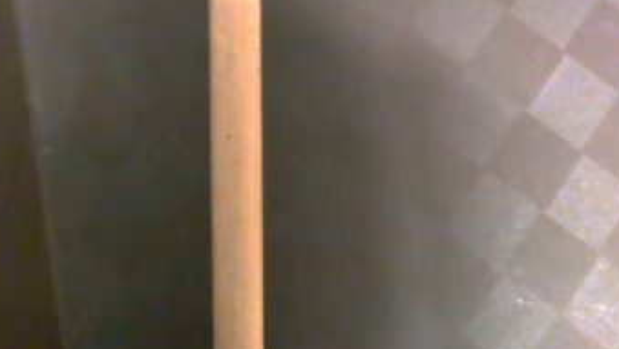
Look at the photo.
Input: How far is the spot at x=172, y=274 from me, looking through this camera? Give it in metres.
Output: About 0.094 m.
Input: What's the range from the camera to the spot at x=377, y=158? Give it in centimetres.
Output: 10.1 cm from the camera.
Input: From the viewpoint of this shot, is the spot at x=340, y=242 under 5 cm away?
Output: No
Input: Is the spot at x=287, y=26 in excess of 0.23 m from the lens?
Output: No
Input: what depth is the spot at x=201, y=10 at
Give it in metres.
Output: Looks like 0.098 m.
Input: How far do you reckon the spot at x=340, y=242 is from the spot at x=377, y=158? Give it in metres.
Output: It's about 0.015 m.
